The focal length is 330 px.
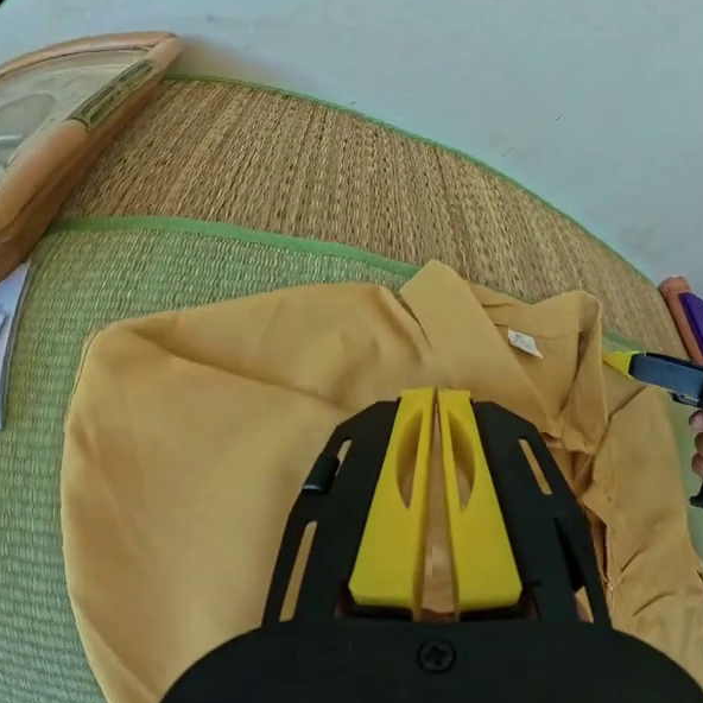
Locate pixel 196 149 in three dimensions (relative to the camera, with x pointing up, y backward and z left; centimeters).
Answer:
(23.3, -34.0, 18.9)

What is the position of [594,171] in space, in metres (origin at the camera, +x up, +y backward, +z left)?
(0.401, -0.516, -0.465)

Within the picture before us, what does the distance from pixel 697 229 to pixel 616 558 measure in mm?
951

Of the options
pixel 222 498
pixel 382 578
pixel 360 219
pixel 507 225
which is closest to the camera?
pixel 382 578

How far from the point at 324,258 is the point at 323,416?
156 mm

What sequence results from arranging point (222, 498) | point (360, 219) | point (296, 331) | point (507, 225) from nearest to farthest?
point (222, 498) < point (296, 331) < point (360, 219) < point (507, 225)

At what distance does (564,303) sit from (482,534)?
1.308 feet

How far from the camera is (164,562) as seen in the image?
152 millimetres

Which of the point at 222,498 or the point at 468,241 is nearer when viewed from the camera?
the point at 222,498

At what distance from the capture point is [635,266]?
0.71 meters

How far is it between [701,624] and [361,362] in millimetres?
676

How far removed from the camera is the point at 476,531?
0.06m

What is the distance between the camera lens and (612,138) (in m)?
0.45

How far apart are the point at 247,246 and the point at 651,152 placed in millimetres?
779

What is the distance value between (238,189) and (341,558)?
356mm

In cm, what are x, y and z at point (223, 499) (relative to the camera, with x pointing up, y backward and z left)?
(-8.1, -17.9, 7.8)

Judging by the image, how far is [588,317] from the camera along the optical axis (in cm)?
34.5

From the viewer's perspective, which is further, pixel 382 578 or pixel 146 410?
pixel 146 410

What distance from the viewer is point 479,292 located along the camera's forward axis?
0.35 m

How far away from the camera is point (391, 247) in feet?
1.15

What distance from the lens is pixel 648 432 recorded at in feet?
1.12

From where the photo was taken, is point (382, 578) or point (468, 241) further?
point (468, 241)

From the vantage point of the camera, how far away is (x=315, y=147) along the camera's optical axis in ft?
1.30
